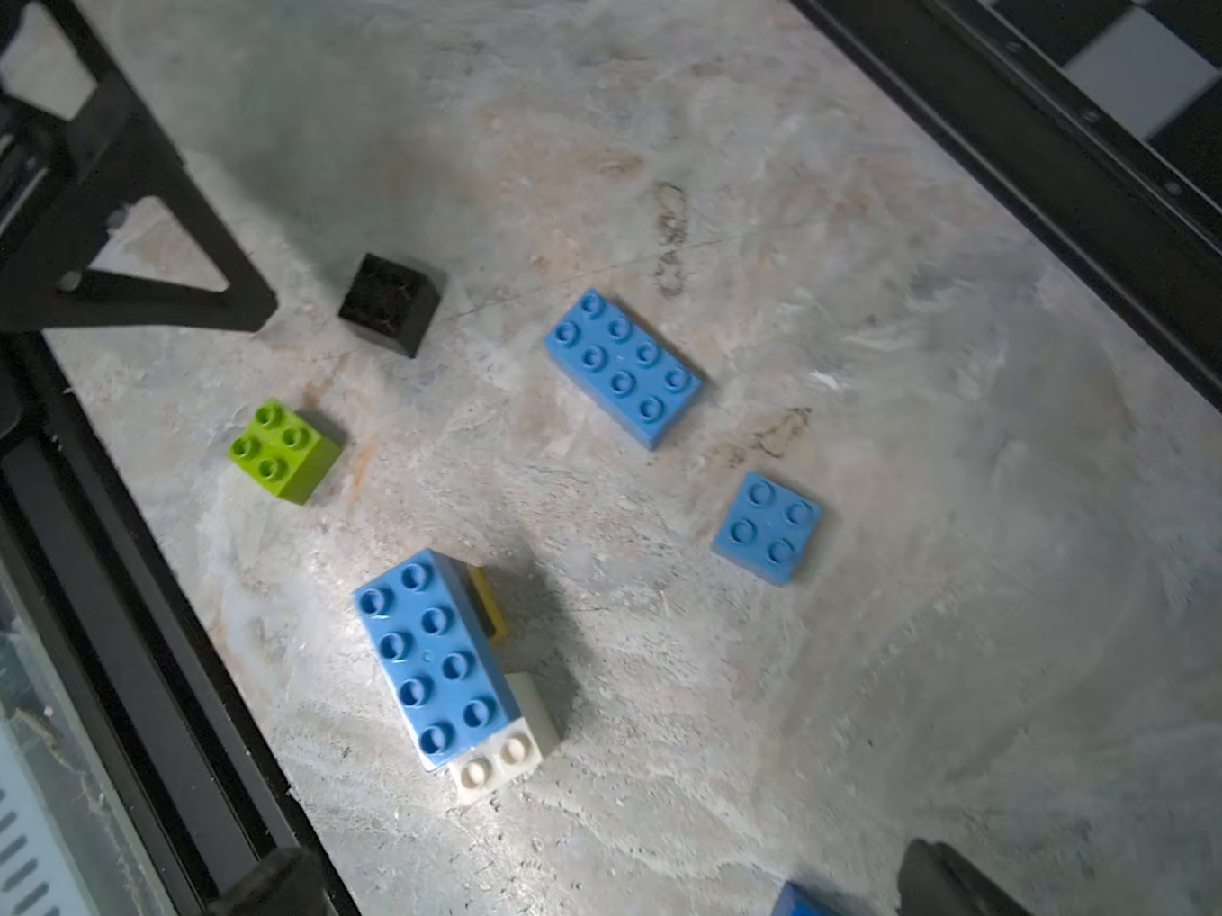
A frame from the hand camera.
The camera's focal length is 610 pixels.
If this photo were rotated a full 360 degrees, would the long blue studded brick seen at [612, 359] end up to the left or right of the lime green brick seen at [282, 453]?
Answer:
Right
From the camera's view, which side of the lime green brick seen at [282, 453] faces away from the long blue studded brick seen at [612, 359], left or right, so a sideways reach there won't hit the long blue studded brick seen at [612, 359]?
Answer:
Left
